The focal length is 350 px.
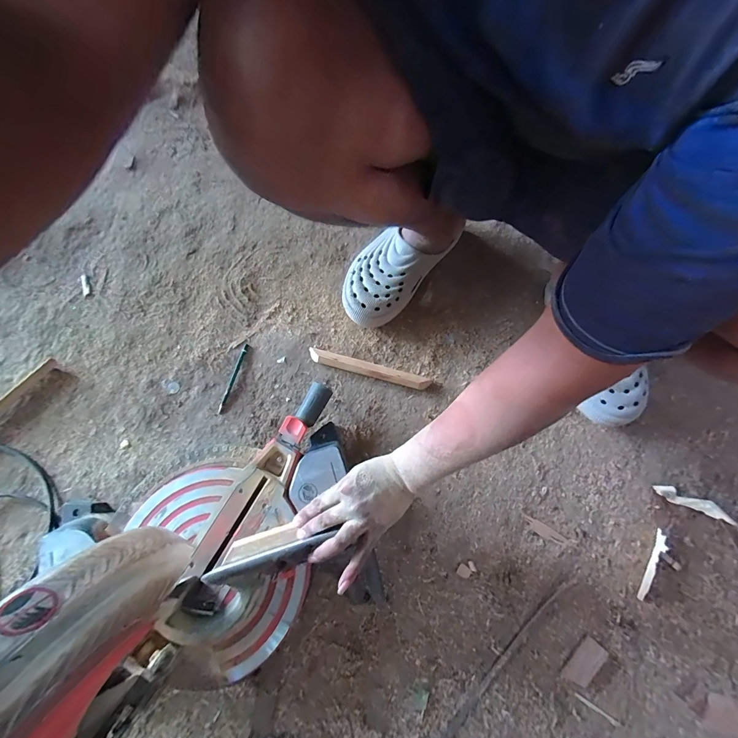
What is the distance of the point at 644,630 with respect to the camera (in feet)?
1.757

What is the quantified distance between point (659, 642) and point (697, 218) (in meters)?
0.655

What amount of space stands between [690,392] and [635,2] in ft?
2.150

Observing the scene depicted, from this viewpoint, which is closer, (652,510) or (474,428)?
(474,428)

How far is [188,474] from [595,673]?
0.674 metres

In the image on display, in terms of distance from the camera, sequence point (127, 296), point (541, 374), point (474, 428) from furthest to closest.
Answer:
point (127, 296)
point (474, 428)
point (541, 374)

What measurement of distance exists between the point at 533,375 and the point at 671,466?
1.548 feet

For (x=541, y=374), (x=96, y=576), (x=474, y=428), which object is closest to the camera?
(x=96, y=576)

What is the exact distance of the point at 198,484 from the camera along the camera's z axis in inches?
20.29

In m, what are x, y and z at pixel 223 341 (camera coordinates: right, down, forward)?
(-0.270, -0.051, 0.649)

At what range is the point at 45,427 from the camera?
0.606 meters

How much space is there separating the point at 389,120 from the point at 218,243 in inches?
21.46

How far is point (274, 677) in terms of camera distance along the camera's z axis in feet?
1.642

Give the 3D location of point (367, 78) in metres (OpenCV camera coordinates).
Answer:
(-0.001, -0.189, 0.226)

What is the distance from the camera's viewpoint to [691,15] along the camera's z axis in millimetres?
159

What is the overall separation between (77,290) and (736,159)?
896 mm

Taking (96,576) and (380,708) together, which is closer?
(96,576)

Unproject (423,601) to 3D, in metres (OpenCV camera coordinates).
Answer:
(0.083, 0.357, 0.536)

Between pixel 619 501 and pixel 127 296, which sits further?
pixel 127 296

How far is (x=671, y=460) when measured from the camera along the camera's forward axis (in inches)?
23.29

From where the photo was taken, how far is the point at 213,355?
644 millimetres

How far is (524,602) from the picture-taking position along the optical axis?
54.4cm

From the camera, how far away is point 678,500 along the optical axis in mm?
571
